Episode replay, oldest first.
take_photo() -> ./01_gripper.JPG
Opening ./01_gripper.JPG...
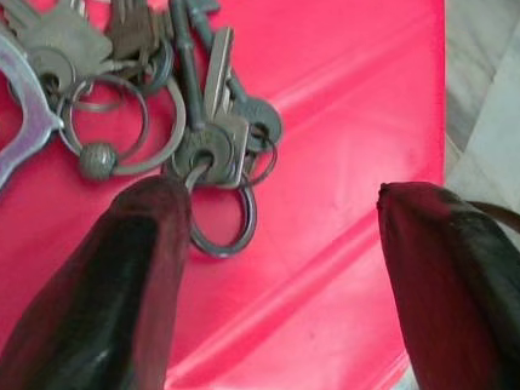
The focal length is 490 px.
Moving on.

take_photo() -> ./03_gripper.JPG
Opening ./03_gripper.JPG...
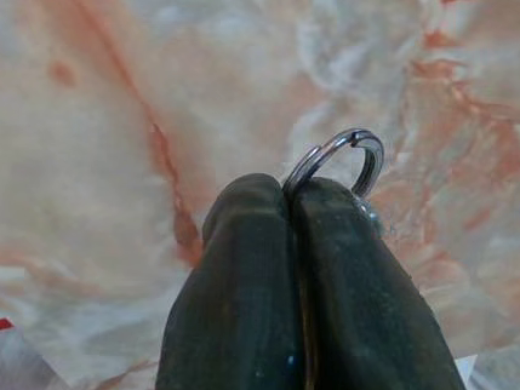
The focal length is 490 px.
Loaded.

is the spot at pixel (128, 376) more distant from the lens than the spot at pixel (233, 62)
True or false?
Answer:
True
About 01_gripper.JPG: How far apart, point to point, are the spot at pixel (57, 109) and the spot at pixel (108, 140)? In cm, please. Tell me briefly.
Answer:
My estimate is 1.7 centimeters.
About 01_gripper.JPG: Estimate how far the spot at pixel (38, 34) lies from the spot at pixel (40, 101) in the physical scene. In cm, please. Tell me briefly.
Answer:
About 2.3 centimeters, straight-line.
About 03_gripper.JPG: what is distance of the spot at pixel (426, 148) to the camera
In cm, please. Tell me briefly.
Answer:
31.1 centimeters from the camera.
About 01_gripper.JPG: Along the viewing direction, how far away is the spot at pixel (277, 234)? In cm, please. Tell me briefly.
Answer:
Around 15.1 centimeters.
